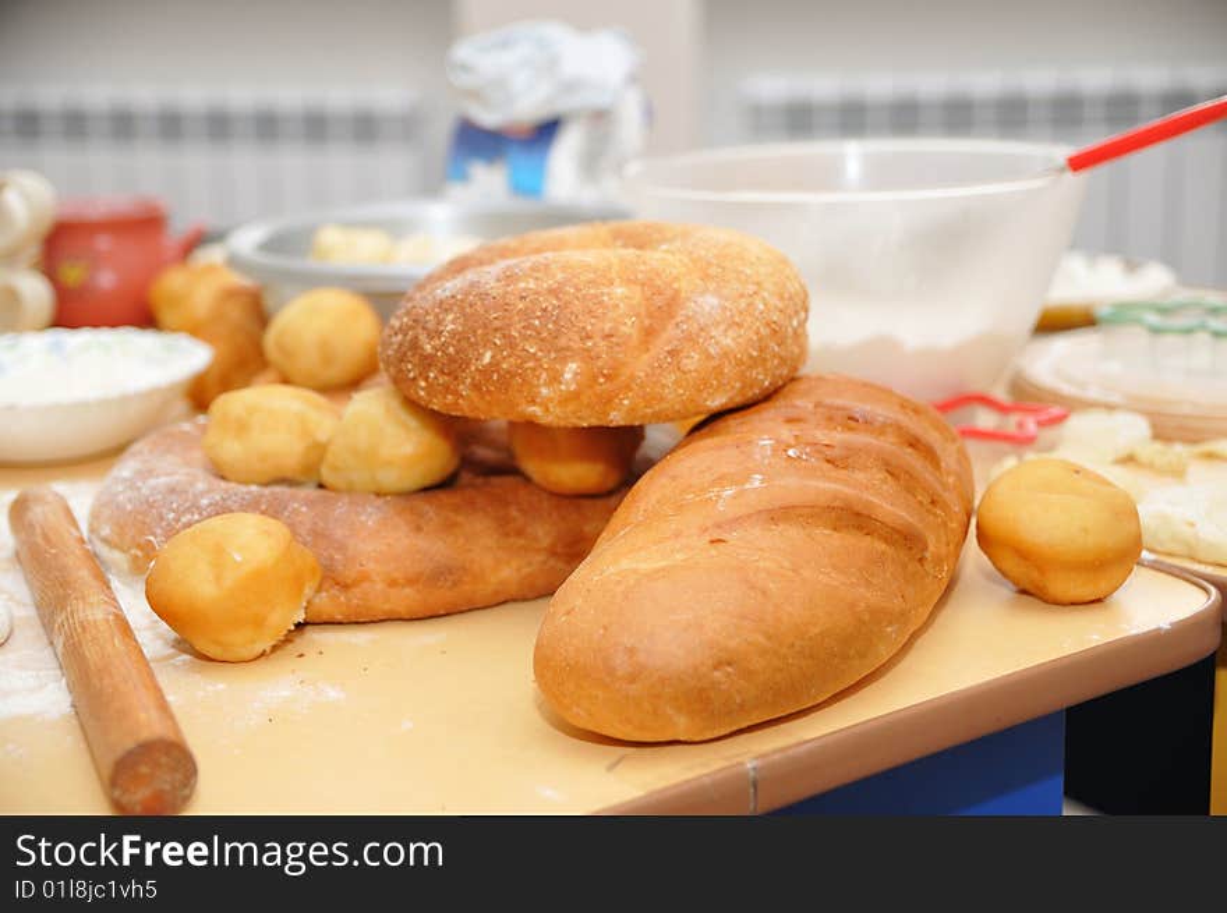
(1) How long is the sesame speckled crust at (601, 326) from one end to the other?
Solution: 0.20 metres
(2) Quick check: width of the wooden rolling pin?
Solution: 0.03 metres
(3) distance camera the wooden rolling pin
Solution: 0.88 metres
